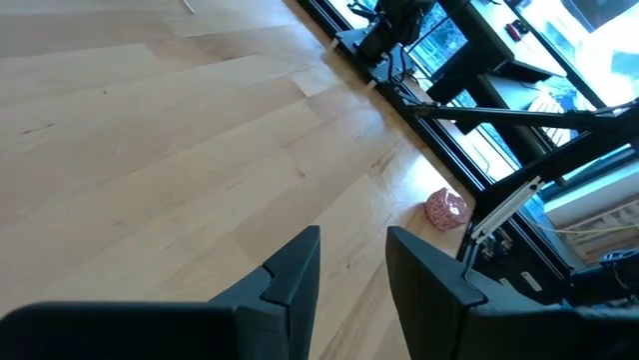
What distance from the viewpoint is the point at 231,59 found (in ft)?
1.44

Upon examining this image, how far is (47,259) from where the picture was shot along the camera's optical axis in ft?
0.72

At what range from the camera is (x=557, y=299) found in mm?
606

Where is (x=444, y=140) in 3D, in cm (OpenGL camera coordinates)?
(24.7, 8.6, -65.1)

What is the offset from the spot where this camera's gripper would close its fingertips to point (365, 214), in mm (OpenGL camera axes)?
(47, -22, -317)

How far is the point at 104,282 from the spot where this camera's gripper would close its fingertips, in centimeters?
21.4

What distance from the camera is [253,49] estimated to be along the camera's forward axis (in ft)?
1.57

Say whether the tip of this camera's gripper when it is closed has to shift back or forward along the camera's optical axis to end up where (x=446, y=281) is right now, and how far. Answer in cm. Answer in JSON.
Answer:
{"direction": "back", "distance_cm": 4.3}

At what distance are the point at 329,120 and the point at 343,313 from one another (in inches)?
11.02

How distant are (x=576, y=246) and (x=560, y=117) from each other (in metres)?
3.28

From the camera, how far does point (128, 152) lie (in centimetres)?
29.1

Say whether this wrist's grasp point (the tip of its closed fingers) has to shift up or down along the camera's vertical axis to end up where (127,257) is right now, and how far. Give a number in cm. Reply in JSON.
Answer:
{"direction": "down", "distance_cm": 3.8}

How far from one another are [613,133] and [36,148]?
2.257ft

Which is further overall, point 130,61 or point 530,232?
point 530,232

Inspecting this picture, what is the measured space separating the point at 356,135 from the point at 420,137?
183 mm

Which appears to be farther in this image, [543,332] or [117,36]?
[117,36]

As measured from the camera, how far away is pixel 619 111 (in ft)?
1.51

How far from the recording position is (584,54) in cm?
286.1

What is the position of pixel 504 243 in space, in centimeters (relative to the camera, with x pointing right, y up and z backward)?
(36.0, -11.9, -63.3)

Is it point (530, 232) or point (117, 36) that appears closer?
point (117, 36)

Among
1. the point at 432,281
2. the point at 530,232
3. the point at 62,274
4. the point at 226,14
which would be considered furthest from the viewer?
the point at 530,232

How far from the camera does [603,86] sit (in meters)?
2.81

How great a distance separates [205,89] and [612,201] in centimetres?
357.3

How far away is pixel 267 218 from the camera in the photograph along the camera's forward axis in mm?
337

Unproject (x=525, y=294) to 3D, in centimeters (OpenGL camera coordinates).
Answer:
(39.8, -21.8, -62.6)

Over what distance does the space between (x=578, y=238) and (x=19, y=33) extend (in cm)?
380.9

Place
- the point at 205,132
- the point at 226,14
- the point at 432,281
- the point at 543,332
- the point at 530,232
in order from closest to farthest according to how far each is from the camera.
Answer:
the point at 543,332 → the point at 432,281 → the point at 205,132 → the point at 226,14 → the point at 530,232
